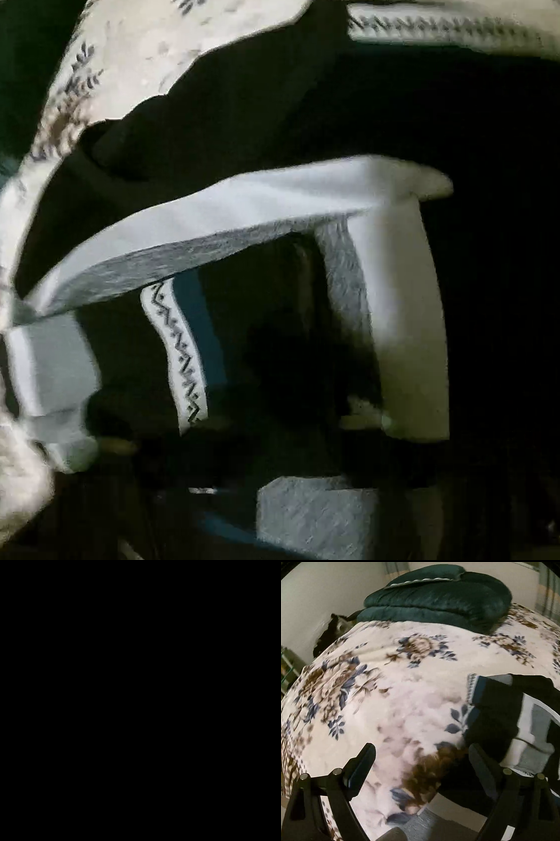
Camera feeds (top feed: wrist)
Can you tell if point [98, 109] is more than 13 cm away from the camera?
yes

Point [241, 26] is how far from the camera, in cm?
15.5 cm

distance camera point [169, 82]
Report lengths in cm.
17.9 cm

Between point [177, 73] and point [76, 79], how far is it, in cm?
19.1 cm

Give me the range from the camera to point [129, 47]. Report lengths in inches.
7.9 in

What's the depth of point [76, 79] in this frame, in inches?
9.3 in

